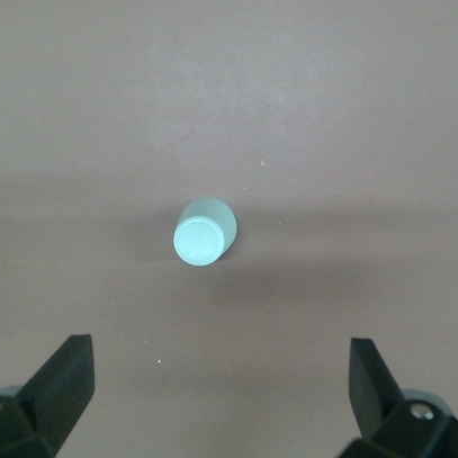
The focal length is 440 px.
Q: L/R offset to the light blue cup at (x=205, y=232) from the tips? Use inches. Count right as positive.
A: -1.6
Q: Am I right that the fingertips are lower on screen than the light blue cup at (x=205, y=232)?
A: yes
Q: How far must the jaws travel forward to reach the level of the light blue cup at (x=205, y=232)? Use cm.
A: 31.2
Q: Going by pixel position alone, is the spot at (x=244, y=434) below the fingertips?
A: yes
